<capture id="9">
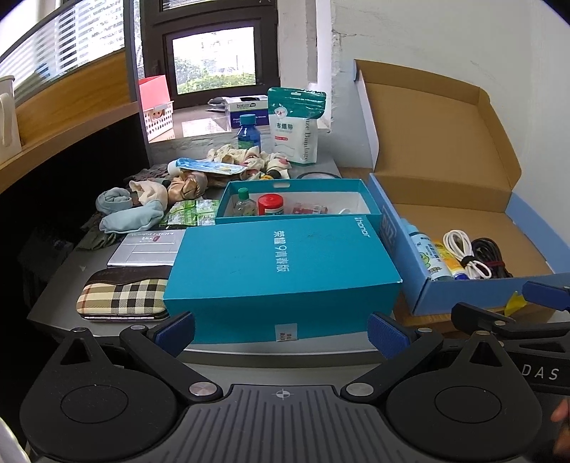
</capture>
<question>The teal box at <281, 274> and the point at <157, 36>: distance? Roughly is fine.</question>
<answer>164 cm</answer>
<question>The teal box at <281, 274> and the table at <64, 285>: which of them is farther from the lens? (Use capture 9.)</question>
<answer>The table</answer>
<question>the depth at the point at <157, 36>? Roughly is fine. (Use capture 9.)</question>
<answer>102 cm</answer>
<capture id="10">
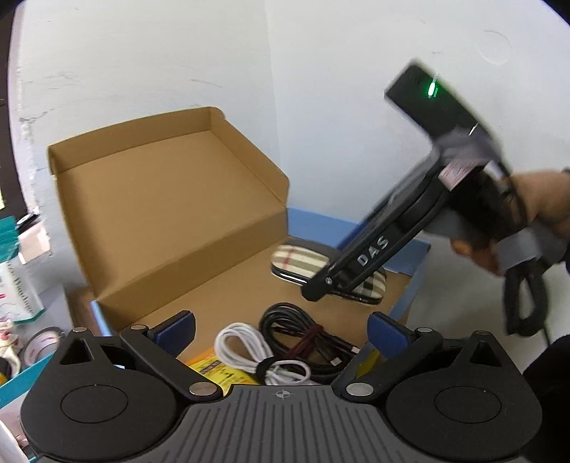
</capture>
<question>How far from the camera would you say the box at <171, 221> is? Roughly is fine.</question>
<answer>34 cm</answer>
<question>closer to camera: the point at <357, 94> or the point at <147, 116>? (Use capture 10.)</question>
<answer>The point at <147, 116></answer>
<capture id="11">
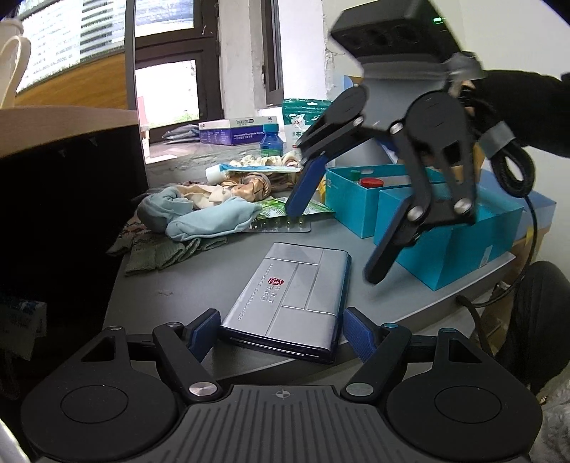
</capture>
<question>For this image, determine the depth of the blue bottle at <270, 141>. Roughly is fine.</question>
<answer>46 cm</answer>
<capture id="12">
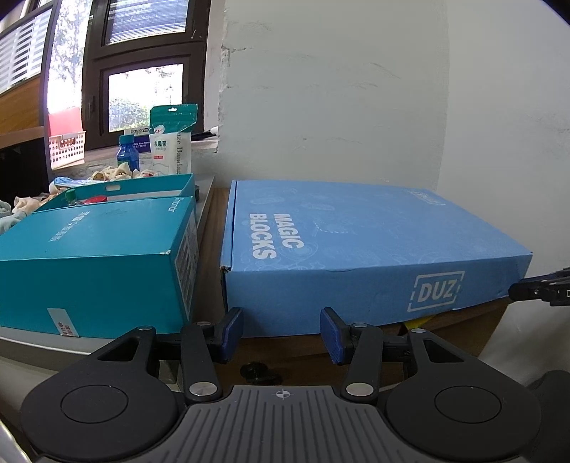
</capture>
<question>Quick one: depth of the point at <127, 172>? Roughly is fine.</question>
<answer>37 cm</answer>
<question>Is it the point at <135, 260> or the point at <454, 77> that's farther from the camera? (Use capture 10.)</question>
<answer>The point at <454, 77></answer>
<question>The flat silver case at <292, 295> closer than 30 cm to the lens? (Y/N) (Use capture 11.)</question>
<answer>Y</answer>
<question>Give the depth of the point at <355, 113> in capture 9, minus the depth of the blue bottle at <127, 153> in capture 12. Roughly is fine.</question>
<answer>11 cm</answer>
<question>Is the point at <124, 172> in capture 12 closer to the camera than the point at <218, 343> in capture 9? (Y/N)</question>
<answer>N</answer>
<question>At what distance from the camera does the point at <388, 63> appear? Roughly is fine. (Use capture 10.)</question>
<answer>41 cm</answer>
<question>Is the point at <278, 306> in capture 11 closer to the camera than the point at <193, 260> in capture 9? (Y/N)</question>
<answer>Y</answer>
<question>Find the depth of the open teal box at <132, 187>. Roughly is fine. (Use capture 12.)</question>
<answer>25 cm</answer>
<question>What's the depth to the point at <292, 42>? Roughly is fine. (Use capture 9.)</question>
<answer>102 cm</answer>
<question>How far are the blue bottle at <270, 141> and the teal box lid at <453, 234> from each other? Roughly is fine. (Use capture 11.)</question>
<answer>38 cm</answer>
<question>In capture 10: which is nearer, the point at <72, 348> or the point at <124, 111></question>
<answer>The point at <72, 348></answer>
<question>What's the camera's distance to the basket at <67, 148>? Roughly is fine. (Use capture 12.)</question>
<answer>50 cm</answer>
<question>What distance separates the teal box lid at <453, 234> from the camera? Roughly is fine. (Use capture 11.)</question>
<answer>16 cm</answer>
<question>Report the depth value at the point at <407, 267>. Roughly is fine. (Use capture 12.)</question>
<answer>17 cm</answer>
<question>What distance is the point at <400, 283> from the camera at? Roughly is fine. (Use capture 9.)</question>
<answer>17 cm</answer>
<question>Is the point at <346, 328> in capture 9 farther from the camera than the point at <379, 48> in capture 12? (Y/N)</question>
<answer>N</answer>
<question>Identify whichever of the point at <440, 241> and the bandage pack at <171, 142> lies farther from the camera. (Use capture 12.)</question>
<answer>The bandage pack at <171, 142></answer>
